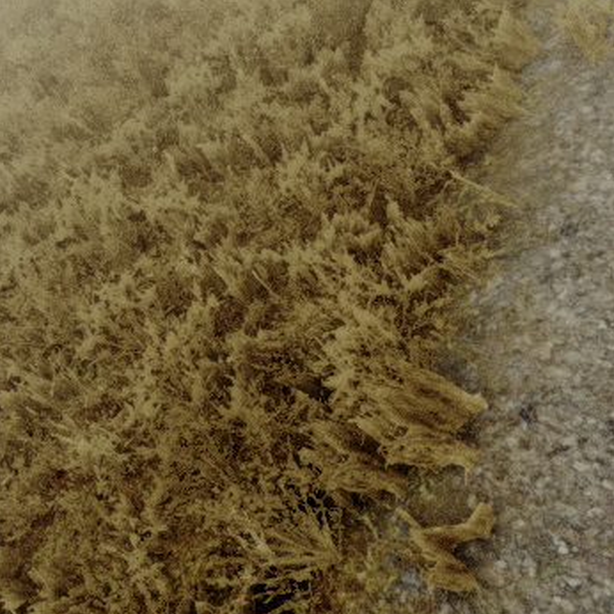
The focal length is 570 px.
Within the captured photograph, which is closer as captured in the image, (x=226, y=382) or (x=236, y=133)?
(x=226, y=382)

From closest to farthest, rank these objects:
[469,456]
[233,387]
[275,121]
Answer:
[469,456]
[233,387]
[275,121]

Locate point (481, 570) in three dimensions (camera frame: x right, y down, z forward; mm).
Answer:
(670, 1056, 2509)

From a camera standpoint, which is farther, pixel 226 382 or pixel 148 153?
pixel 148 153

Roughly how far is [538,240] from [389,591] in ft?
6.17

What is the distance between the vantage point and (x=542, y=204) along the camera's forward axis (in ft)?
10.8

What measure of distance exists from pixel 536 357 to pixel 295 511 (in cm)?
147

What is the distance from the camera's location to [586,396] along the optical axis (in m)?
2.71

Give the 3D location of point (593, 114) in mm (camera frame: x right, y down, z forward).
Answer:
(1561, -1092, 3468)

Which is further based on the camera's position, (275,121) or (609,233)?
(275,121)

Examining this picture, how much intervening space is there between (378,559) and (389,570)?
91 mm

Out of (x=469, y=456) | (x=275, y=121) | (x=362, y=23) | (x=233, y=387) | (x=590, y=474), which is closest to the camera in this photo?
(x=590, y=474)

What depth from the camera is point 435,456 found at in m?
2.68

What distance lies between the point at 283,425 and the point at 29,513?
169cm

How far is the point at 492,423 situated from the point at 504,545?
519 mm

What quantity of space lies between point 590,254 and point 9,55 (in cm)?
605

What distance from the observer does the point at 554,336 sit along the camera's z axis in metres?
2.89

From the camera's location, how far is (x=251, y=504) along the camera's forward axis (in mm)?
2951

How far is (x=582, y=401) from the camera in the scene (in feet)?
8.87

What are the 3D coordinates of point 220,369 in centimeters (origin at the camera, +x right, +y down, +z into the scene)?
(-55, 38, 347)

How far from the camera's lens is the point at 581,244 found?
3084mm

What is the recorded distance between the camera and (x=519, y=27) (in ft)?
13.0

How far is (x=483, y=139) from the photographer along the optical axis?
392 cm
